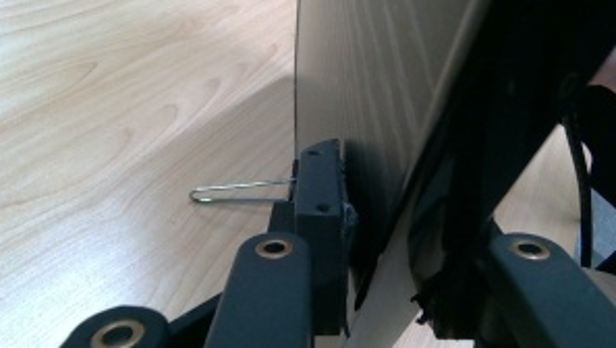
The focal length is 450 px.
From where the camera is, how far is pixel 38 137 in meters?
0.288

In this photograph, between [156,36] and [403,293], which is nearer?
[403,293]

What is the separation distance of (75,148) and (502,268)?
288mm

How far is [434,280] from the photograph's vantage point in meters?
0.079

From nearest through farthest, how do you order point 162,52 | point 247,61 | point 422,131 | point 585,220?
point 422,131 → point 162,52 → point 247,61 → point 585,220

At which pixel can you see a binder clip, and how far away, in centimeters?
(320, 199), 8.9 centimeters

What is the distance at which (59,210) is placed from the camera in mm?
267

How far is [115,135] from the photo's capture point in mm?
310

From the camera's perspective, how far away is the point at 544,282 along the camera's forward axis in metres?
0.066

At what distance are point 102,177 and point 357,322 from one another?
241mm

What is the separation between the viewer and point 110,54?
349 mm

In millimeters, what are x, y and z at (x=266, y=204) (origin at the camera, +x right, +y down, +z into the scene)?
(-29, 22, 325)

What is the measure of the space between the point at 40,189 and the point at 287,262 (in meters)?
0.249

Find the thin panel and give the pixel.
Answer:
(355, 59)

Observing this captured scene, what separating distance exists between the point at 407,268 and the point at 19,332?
22.5 centimetres

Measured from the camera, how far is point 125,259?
0.265 metres

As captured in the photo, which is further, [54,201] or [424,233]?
[54,201]

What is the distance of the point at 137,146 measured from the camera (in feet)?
1.024

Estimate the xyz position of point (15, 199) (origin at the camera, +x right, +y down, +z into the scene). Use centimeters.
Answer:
(-16.6, 1.5, 26.1)
